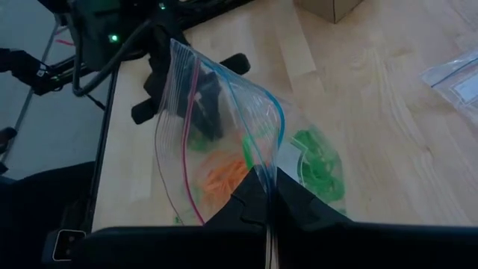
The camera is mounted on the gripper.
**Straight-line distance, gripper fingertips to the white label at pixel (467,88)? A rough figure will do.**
approx. 31 cm

